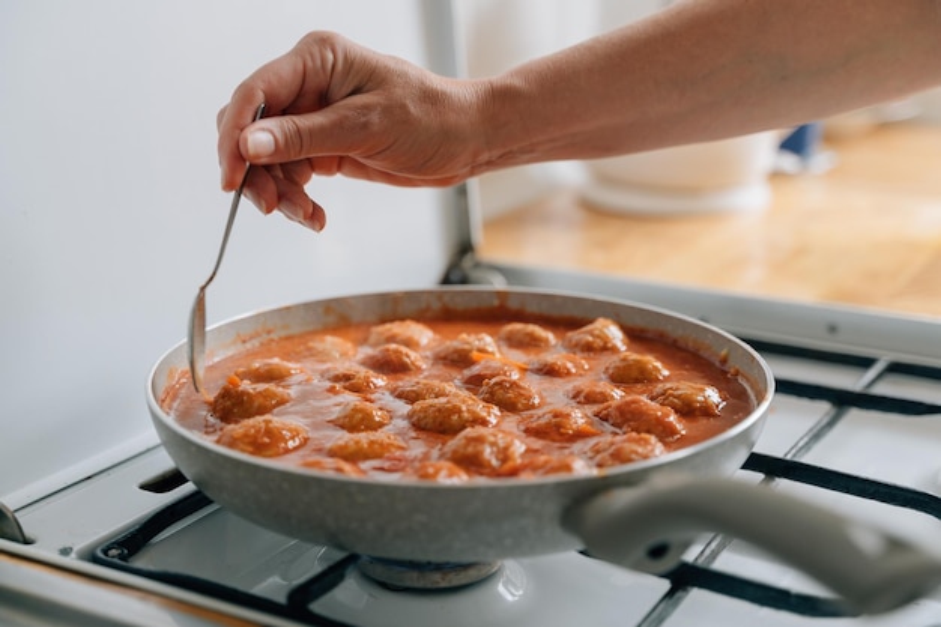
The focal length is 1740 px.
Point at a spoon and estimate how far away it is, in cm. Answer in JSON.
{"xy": [200, 296], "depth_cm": 82.4}
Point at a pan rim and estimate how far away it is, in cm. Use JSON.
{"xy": [475, 480], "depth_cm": 72.4}
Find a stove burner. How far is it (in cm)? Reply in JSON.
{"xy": [424, 573], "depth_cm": 76.1}
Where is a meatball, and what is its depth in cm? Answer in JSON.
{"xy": [453, 414], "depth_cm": 79.0}
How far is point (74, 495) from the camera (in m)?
0.855
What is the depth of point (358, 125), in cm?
84.5
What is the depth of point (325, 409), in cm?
82.0
